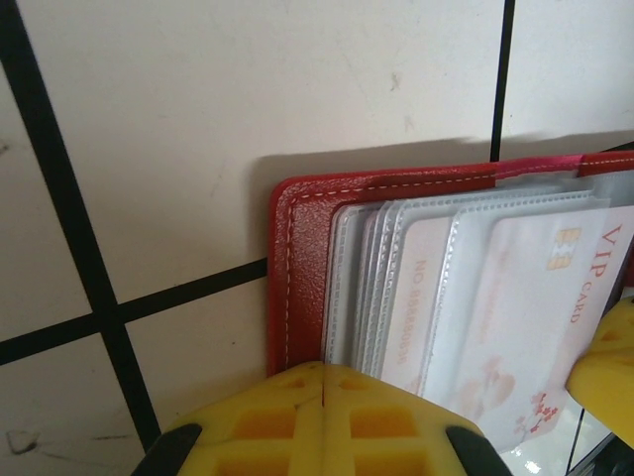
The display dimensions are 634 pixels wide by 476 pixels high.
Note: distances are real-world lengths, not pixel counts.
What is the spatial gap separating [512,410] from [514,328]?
0.035m

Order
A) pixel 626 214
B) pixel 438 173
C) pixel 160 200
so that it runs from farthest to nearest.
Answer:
1. pixel 626 214
2. pixel 438 173
3. pixel 160 200

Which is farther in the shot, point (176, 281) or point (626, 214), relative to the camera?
point (626, 214)

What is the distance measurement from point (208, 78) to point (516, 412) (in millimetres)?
131

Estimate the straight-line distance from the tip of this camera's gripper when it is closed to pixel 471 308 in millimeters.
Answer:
41

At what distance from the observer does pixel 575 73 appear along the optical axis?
0.372 feet

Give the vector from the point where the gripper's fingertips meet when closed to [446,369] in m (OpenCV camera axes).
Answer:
(0.032, -0.001, 0.007)

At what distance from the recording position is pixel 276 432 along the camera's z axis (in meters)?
0.071

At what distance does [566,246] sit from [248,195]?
8.4 centimetres

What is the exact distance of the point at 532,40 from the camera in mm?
100

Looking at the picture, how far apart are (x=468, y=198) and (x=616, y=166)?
0.248ft

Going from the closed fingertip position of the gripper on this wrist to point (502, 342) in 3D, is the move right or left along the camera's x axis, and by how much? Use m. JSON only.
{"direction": "right", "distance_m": 0.050}

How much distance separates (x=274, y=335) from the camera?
82 millimetres

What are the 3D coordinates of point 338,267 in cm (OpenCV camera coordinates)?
(0.5, 0.6, 8.1)

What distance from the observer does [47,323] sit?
0.062 metres

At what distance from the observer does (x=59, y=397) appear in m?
0.067

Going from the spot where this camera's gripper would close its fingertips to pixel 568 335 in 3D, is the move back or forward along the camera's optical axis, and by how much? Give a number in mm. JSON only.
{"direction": "forward", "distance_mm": 26}

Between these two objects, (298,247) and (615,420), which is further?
(615,420)

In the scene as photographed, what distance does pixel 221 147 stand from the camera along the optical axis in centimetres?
6.8

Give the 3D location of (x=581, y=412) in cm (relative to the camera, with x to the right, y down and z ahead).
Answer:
(14.5, 9.4, 21.1)

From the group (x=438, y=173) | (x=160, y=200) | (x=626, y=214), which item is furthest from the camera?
(x=626, y=214)

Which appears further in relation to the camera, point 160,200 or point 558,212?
point 558,212

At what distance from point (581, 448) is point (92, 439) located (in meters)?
0.273

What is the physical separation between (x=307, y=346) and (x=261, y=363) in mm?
11

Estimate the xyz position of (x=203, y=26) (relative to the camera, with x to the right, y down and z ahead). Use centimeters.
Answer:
(-1.7, -3.3, 6.1)

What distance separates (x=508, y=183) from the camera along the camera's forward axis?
100 millimetres

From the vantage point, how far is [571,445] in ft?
0.727
